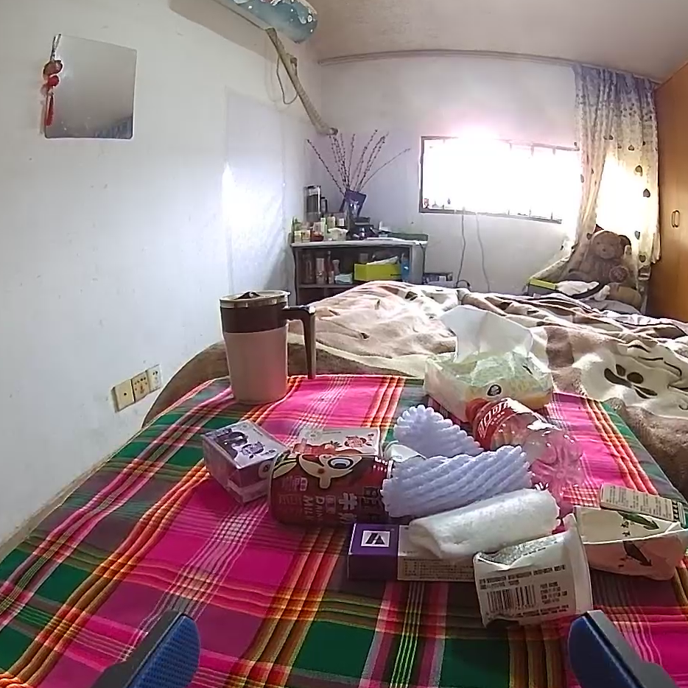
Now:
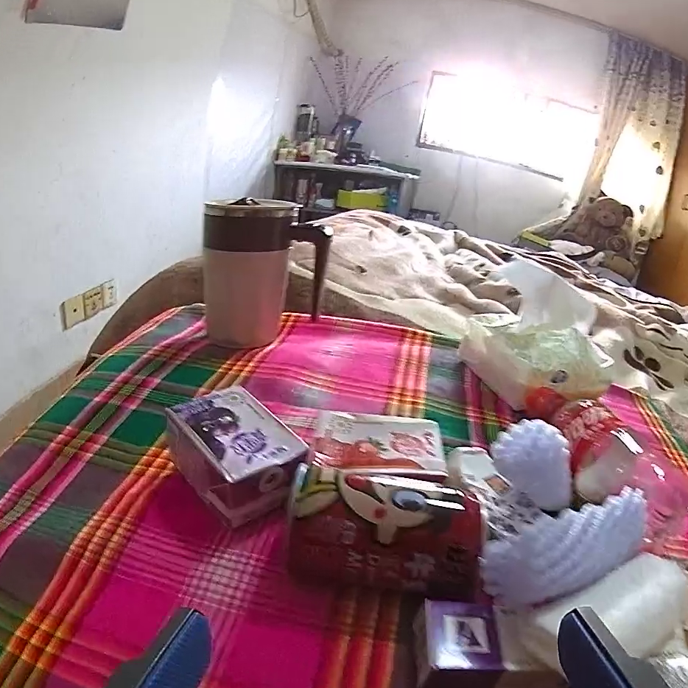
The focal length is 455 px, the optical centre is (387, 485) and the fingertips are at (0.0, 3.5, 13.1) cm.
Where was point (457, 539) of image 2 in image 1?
[368, 482]
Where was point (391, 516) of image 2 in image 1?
[328, 472]
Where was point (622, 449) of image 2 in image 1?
[525, 428]
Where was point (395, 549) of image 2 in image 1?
[332, 492]
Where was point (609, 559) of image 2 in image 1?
[481, 489]
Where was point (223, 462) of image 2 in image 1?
[235, 458]
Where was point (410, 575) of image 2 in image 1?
[343, 509]
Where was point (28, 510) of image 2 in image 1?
[109, 505]
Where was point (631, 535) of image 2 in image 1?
[507, 474]
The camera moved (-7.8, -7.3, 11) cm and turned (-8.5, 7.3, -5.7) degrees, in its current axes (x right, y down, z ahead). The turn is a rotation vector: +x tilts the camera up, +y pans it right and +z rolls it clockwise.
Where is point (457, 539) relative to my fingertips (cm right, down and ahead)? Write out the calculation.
Same point in image 1: (368, 482)
Lens distortion: small
Without the rotation = (368, 482) rotated by (8.5, -7.3, 5.7) degrees = (313, 409)
Shift in x = 313 - 457 = -144 px
Pixels from centre = 313 - 387 = -74 px
Depth = (focal length · move right - pixels from centre · move ahead) / shift = (455 · (-7.8) - (-74) · 11) / (-144) = (-3549 - (-814)) / (-144) = -2735 / (-144) = 19.0 cm
Right of the camera = (x - centre x) · depth / focal length = (457 - 387) · 19.0 / 455 = 2.9 cm
Down from the camera = (y - centre y) · depth / focal length = (539 - 485) · 19.0 / 455 = 2.3 cm
Offset = (right, down, depth) - fingertips = (2.9, 2.3, 19.0) - (0.0, 3.5, 13.1) = (2.9, -1.2, 5.9) cm
Between the fingers? no
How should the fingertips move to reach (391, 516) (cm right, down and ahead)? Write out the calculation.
Same point in image 1: (328, 472)
Lens distortion: small
Without the rotation = (328, 472) rotated by (8.5, -7.3, 5.7) degrees = (271, 393)
Shift in y = 393 - 516 = -123 px
Pixels from centre = 393 - 485 = -92 px
Depth = (focal length · move down - pixels from centre · move ahead) / shift = (455 · (-7.3) - (-92) · 11) / (-123) = (-3321.5 - (-1012)) / (-123) = -2309.5 / (-123) = 18.8 cm
Right of the camera = (x - centre x) · depth / focal length = (391 - 387) · 18.8 / 455 = 0.2 cm
Down from the camera = (y - centre y) · depth / focal length = (516 - 485) · 18.8 / 455 = 1.3 cm
Offset = (right, down, depth) - fingertips = (0.2, 1.3, 18.8) - (0.0, 3.5, 13.1) = (0.2, -2.2, 5.7) cm
Between the fingers? no
